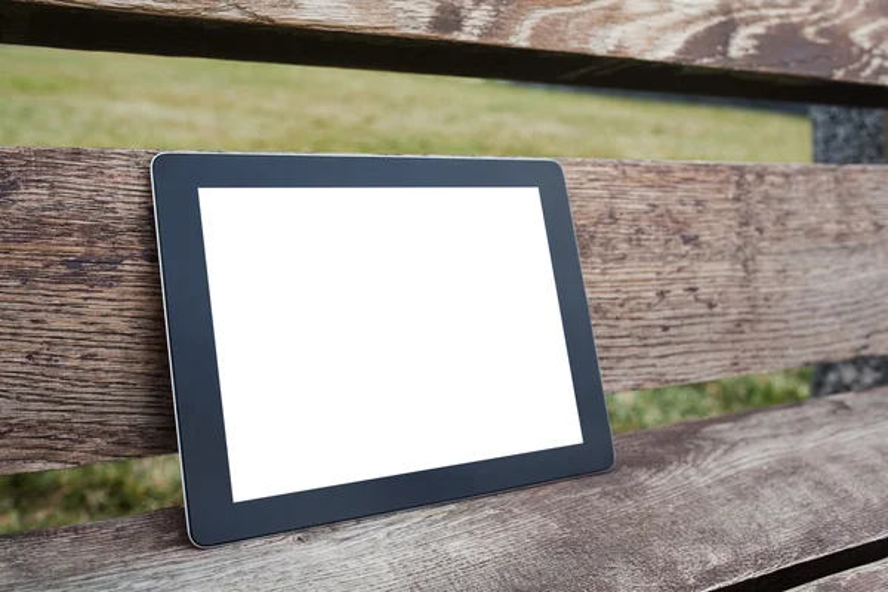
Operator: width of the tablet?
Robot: It's about 22.0 cm across.
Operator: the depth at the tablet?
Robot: The depth is 66.6 cm.
